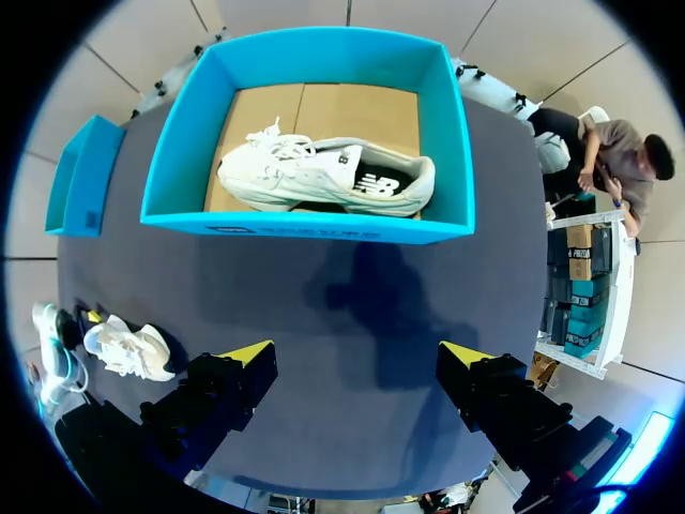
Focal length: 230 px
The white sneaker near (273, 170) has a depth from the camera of 22.8 cm.
